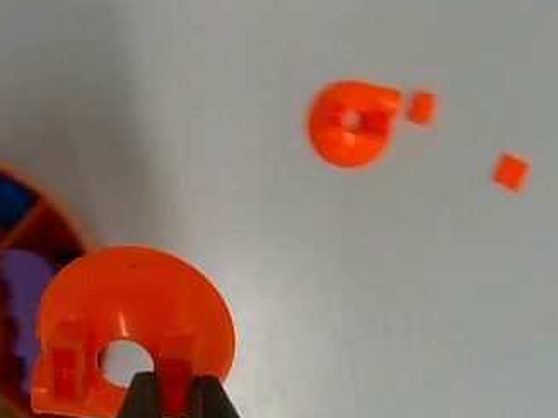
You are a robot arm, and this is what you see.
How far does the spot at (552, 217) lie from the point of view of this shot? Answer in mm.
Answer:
Roughly 402 mm.
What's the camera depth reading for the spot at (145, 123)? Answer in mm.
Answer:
Roughly 363 mm.
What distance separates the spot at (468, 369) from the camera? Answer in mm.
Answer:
Roughly 389 mm.
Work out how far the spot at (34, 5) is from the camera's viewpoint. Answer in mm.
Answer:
Roughly 356 mm.
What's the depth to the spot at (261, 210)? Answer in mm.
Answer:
Roughly 373 mm.
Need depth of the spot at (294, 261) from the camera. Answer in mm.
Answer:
Roughly 374 mm.
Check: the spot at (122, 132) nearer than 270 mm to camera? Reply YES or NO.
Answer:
NO.
